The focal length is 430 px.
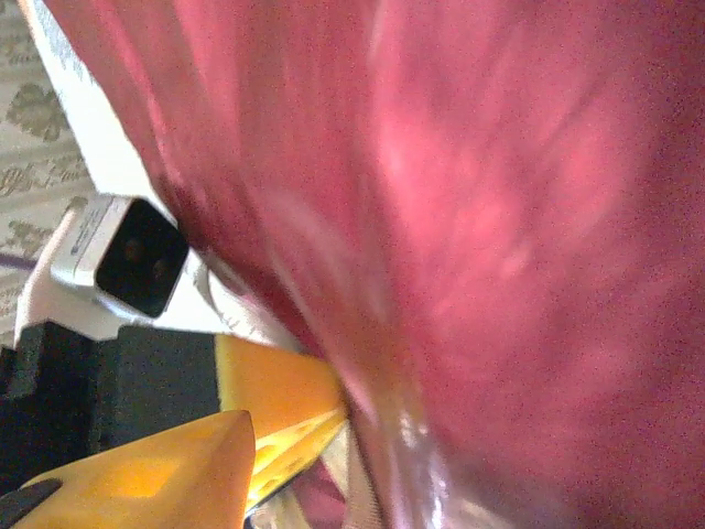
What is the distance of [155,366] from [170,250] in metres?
0.084

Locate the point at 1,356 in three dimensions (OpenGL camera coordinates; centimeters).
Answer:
(-10.3, -2.7, -12.4)

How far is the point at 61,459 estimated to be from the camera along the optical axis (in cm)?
12.1

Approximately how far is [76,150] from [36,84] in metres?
0.084

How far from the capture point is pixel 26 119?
1.719 feet

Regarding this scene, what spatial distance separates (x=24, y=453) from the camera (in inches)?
4.47

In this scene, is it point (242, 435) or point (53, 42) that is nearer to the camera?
point (242, 435)

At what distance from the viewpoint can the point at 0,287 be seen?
54.3cm

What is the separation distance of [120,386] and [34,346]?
29mm

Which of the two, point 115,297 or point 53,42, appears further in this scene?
point 53,42

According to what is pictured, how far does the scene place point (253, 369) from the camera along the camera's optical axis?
123mm

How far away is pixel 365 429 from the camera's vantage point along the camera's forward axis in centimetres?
14.0

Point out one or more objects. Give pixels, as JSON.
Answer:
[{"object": "paper", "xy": [496, 220]}]

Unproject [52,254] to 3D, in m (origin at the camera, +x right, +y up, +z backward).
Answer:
(-0.120, 0.004, -0.168)

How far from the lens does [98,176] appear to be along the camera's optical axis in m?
0.477

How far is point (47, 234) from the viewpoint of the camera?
561mm

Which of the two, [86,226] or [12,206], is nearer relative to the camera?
[86,226]

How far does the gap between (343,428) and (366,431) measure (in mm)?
15
